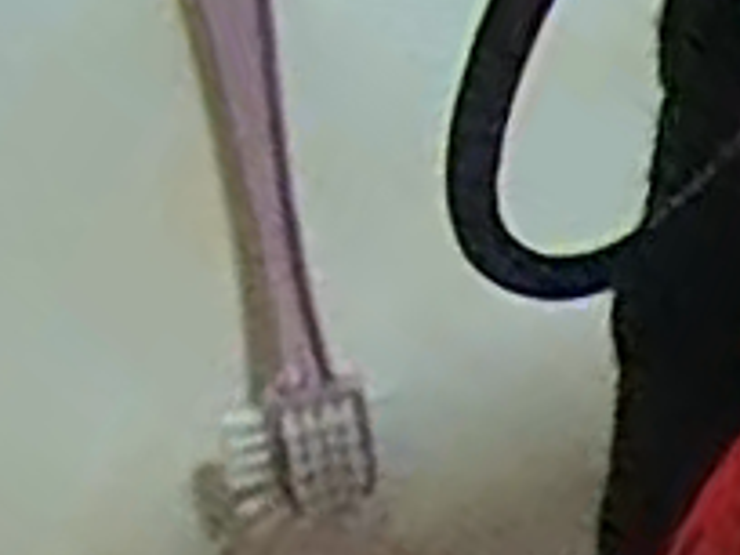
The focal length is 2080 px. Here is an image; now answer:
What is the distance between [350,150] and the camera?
642mm

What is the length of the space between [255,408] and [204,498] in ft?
0.129

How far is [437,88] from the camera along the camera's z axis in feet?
2.139

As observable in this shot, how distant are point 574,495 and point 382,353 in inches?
3.56

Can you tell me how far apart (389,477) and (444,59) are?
131 millimetres

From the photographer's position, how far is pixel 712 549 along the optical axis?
269mm

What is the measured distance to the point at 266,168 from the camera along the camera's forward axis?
64.5 centimetres

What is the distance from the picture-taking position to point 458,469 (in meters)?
0.666

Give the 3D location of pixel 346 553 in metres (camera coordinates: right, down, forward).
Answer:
(-0.007, 0.085, 0.644)

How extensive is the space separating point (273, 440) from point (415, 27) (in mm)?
135

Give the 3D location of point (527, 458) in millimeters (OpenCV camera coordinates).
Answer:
(52, 59, 679)

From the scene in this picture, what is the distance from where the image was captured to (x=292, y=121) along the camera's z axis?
0.640 m

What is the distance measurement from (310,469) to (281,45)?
5.07 inches

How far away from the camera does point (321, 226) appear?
642 mm

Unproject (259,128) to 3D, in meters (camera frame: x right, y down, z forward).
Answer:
(-0.034, -0.045, 0.643)

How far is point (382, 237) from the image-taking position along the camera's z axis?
647mm

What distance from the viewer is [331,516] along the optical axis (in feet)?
2.097

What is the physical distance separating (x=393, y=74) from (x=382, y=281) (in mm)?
64
